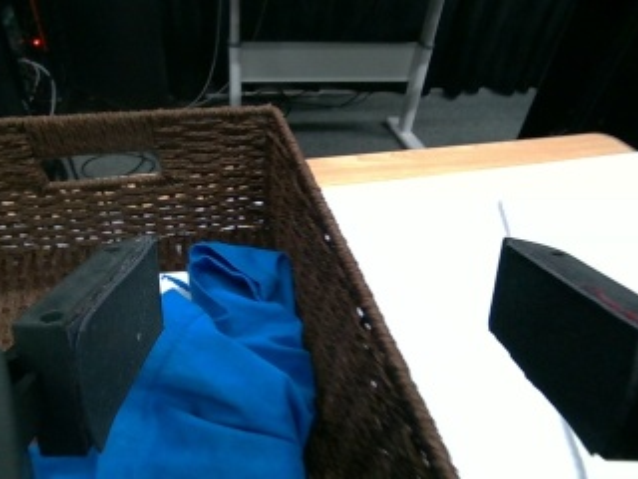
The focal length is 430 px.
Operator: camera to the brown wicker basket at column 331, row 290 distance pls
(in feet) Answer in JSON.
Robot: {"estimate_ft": 0.7}
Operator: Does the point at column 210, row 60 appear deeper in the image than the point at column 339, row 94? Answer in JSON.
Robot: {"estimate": false}
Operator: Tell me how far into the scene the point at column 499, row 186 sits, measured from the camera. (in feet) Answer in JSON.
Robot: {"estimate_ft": 1.6}
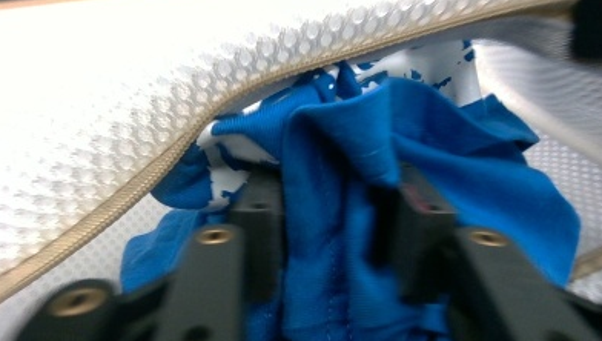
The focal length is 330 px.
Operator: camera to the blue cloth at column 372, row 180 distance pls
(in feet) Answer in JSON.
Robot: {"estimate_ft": 0.3}
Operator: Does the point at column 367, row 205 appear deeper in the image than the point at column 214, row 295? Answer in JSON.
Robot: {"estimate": true}
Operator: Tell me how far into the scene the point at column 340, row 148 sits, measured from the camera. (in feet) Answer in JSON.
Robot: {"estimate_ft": 0.3}
